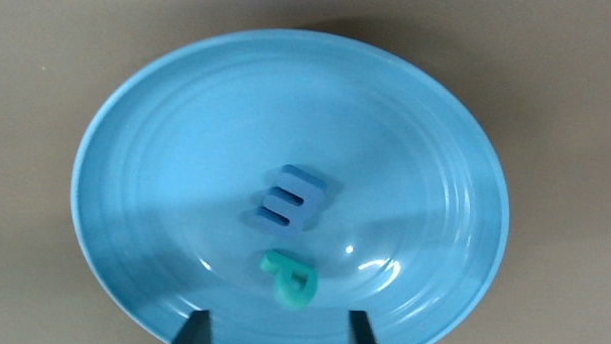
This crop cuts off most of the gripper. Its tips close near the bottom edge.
the blue plate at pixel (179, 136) along-axis offset from the jaw tips - 1.8 cm
the blue plate sideways distance from gripper - 4.5 cm left
wrist-cam vertical offset from the tool axis to the blue plate - 8.1 cm up
